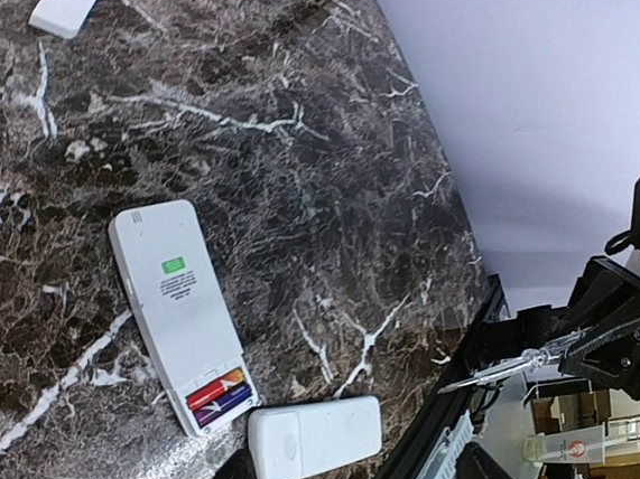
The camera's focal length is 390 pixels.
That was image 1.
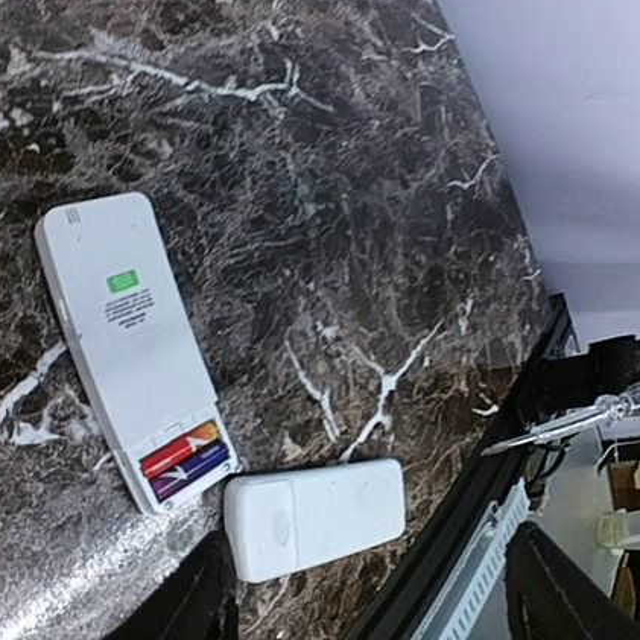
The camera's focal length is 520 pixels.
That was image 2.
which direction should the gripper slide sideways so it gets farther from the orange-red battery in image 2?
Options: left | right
right
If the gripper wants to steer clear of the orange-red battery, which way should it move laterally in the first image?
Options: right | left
right
